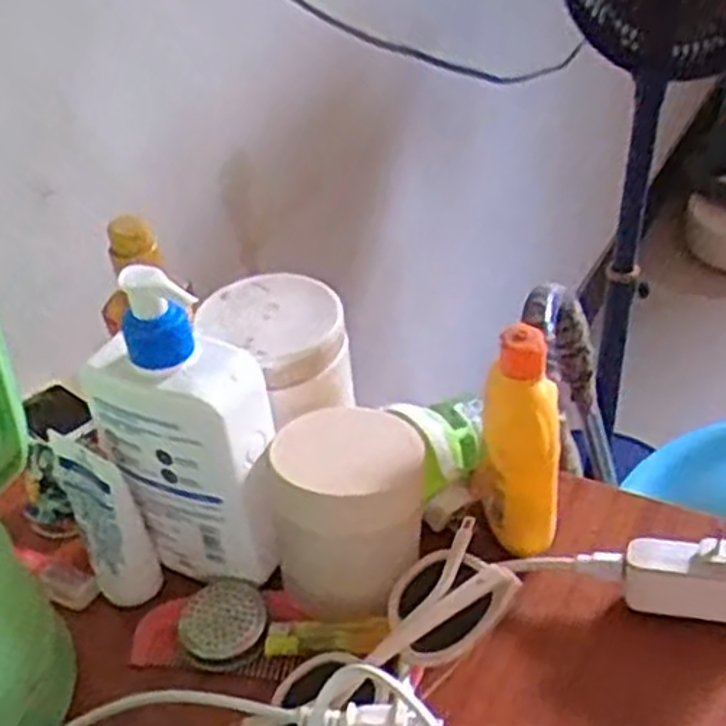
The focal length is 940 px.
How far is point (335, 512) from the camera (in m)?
0.46
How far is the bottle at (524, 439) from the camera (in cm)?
49.3
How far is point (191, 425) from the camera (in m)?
0.45
